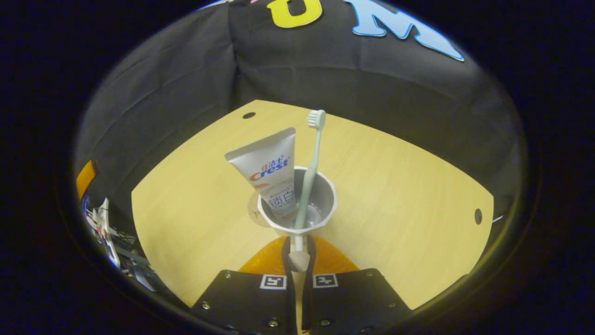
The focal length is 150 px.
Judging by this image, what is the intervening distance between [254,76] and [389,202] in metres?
0.955

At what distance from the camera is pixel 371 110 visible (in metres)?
0.411

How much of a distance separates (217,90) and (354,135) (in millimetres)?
1027

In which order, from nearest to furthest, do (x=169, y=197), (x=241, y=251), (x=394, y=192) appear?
(x=241, y=251)
(x=394, y=192)
(x=169, y=197)

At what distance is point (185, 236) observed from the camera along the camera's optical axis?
0.236 m

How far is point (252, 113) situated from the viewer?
52.0 centimetres

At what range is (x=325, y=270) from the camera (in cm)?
8.1

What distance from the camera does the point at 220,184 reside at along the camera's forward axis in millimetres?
308

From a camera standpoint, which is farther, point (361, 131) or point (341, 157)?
point (361, 131)

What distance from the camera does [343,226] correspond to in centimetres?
23.3

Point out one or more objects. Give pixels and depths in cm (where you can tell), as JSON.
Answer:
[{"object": "wooden desktop", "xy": [395, 186], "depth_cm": 26.4}, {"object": "cup", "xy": [297, 209]}]

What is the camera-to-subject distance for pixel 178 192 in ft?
1.018

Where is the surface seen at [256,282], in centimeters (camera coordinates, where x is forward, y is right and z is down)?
(6.6, -2.1, 6.4)

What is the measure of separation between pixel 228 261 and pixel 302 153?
291 mm

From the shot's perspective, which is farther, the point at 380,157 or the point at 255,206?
the point at 380,157

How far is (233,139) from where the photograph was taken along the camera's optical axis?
1.371 feet

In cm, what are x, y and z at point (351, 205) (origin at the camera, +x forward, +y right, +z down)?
(25.5, 10.1, 4.7)

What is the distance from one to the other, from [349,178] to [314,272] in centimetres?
24.4
